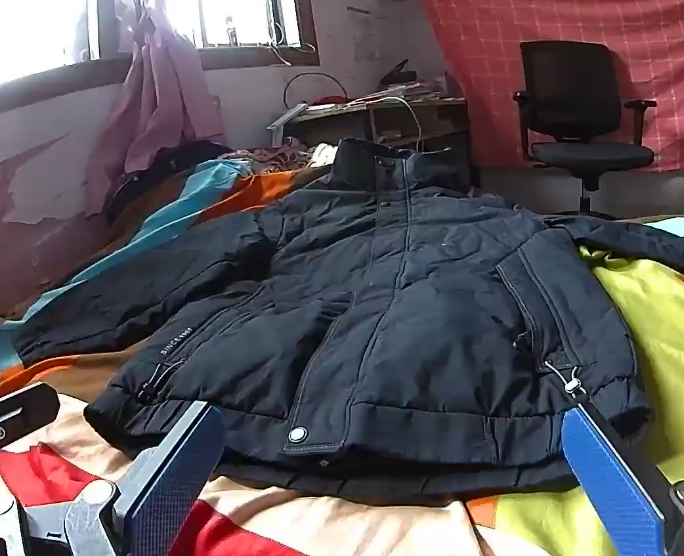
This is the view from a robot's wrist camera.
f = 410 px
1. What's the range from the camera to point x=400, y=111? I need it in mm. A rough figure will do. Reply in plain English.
Seen from the camera, point x=400, y=111 lies at a depth of 1250 mm.
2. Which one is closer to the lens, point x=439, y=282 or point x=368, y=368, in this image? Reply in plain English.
Depth-wise, of point x=439, y=282 and point x=368, y=368, the nearer is point x=368, y=368.
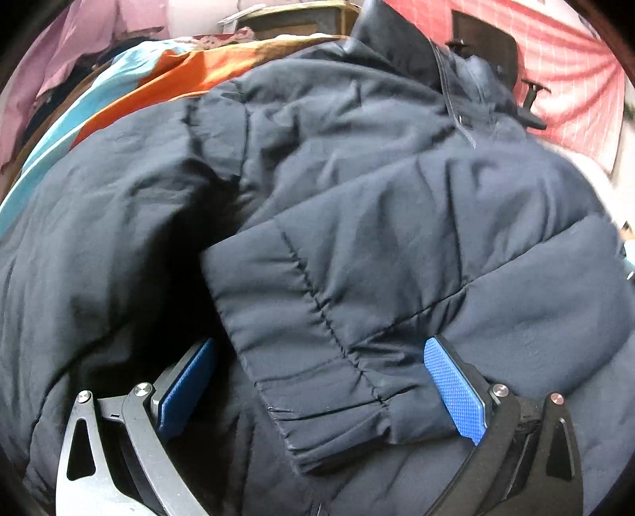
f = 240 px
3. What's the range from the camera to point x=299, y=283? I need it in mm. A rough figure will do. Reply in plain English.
Seen from the camera, point x=299, y=283 lies at a depth of 103 mm.
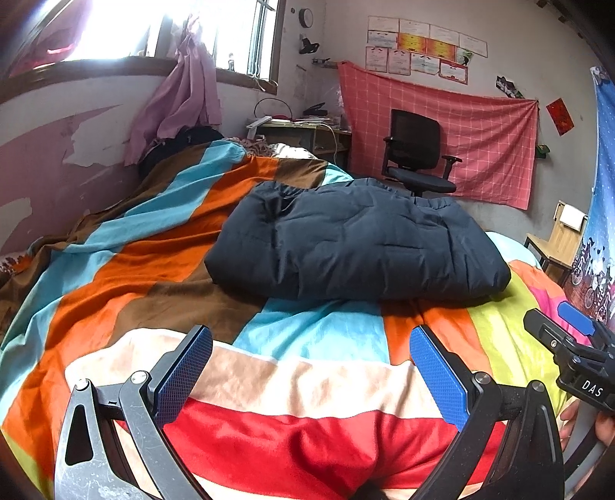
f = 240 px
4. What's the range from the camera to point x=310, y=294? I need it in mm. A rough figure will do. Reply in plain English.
Seen from the camera, point x=310, y=294 lies at a depth of 317 mm.
